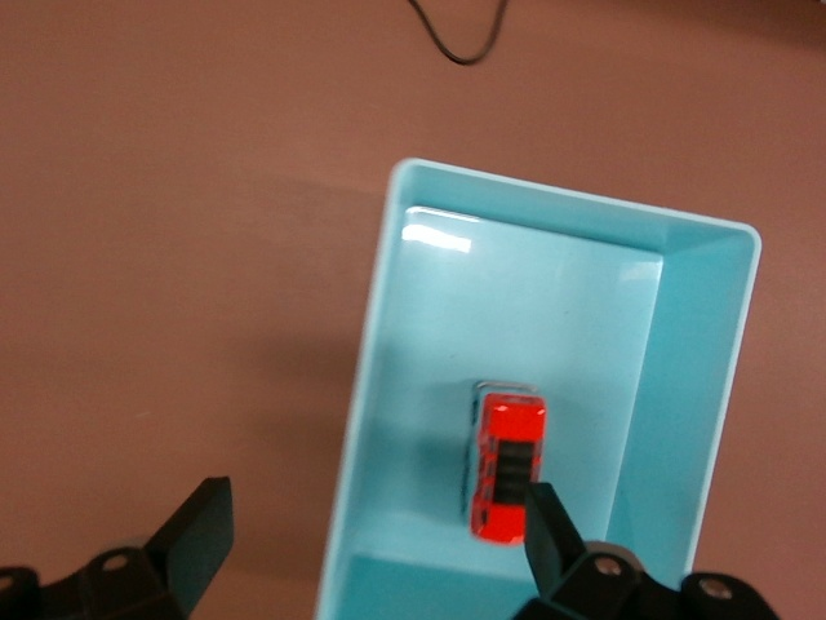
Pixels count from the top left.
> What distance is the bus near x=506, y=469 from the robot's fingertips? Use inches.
About 8.5 inches from the bus near x=506, y=469.
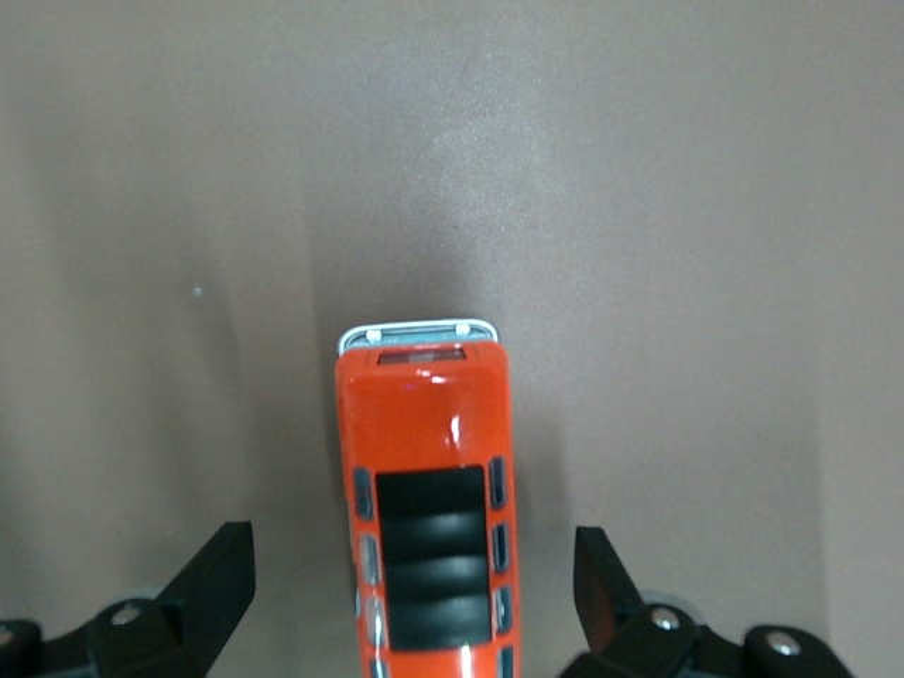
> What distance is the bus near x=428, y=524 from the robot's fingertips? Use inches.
About 1.0 inches from the bus near x=428, y=524.
